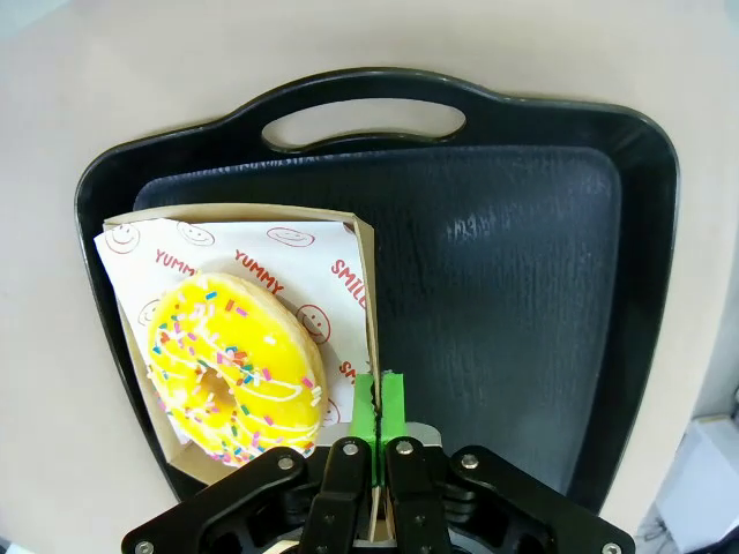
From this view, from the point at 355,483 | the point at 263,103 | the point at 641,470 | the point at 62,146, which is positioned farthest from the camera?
the point at 641,470

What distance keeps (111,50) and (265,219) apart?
14.2 cm

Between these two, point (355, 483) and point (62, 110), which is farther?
point (62, 110)

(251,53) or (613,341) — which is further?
(613,341)

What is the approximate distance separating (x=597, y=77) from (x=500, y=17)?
5.4 centimetres

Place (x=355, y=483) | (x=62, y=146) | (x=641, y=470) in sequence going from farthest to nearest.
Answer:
(x=641, y=470)
(x=62, y=146)
(x=355, y=483)

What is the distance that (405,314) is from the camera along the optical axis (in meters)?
0.206

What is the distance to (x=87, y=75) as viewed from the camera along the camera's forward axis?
16.6 centimetres

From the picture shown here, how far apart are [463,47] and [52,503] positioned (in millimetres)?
529

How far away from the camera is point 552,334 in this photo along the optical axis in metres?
0.208

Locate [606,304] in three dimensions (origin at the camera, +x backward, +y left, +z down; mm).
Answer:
(-201, -124, 9)

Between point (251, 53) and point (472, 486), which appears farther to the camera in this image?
point (251, 53)

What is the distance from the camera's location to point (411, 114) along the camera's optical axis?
171 mm

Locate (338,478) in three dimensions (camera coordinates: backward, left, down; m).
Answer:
(-0.088, 0.008, 0.044)

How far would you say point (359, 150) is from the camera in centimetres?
17.8

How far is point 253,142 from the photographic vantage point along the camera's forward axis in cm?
16.7

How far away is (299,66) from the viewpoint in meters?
0.168

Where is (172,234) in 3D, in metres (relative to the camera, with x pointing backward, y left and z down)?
(-0.139, 0.073, -0.019)

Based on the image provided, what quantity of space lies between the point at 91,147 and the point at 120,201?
4.0 cm

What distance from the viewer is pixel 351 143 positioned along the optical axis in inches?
6.92

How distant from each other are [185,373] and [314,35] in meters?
0.153

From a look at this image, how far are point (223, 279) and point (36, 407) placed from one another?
0.272 m

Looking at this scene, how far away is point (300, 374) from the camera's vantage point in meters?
0.140
